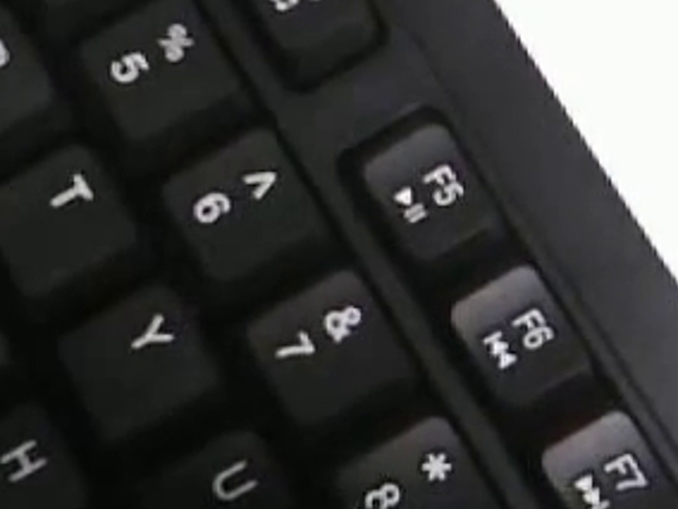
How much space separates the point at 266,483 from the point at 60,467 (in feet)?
0.075

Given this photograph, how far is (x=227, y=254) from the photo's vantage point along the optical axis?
133 mm

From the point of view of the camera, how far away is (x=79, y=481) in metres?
0.129

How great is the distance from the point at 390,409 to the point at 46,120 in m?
0.052

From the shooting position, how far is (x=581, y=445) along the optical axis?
0.128 meters

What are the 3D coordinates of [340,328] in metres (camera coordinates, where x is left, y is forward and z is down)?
(0.000, 0.131, 0.008)

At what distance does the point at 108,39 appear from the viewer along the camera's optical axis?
0.452ft

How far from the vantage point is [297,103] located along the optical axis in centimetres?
14.0

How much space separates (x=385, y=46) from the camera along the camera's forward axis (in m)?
0.141

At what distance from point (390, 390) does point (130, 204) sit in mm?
37

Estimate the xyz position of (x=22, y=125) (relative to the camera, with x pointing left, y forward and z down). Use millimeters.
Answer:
(36, 136, -15)

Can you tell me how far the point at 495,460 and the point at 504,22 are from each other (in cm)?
5.1

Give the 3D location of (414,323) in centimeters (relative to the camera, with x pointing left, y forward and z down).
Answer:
(-0.9, 13.4, 0.8)

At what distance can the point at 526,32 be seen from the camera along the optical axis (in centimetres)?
15.7

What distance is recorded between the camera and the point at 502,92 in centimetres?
14.0

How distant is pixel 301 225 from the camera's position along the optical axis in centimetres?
13.4

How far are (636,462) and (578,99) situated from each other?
0.051 meters
